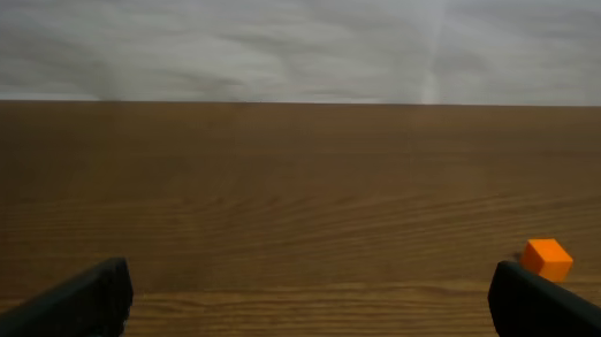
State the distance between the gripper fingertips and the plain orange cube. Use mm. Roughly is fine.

about 307 millimetres

